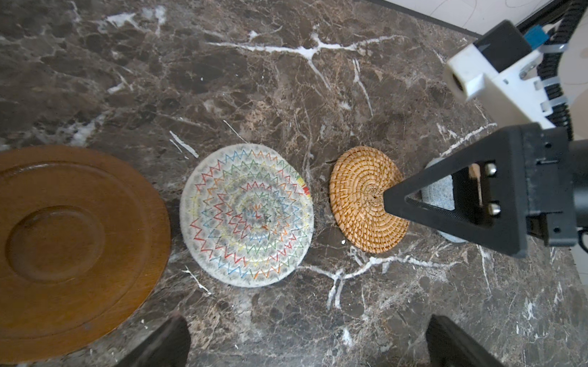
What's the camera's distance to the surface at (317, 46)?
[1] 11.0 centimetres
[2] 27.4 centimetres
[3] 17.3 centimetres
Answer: 2
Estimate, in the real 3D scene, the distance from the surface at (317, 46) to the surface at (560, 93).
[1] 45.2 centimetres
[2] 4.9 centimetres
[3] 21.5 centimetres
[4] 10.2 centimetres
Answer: 3
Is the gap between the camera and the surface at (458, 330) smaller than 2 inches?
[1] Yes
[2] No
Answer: 2
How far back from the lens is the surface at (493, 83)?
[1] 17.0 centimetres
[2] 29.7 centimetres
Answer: 1
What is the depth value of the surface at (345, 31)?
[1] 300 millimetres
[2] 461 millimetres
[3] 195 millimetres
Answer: 1
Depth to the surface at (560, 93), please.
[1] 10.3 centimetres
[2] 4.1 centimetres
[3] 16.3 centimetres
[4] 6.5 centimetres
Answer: 3
